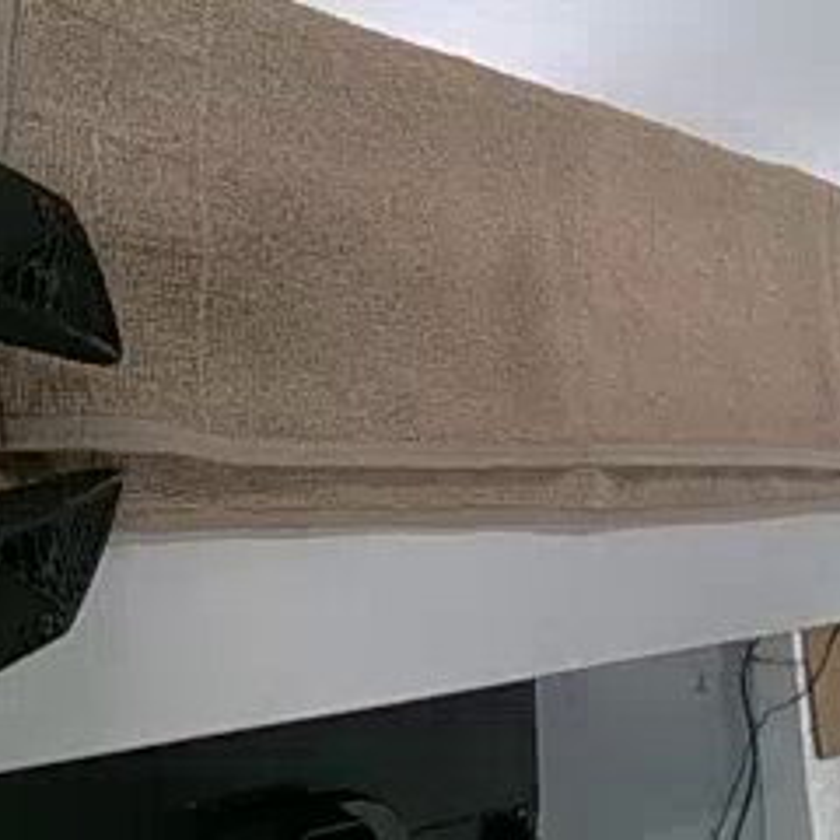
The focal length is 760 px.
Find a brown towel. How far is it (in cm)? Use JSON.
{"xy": [495, 306], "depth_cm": 27.9}
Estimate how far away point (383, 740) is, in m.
0.741
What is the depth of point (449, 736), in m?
0.780
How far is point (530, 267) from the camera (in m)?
0.291
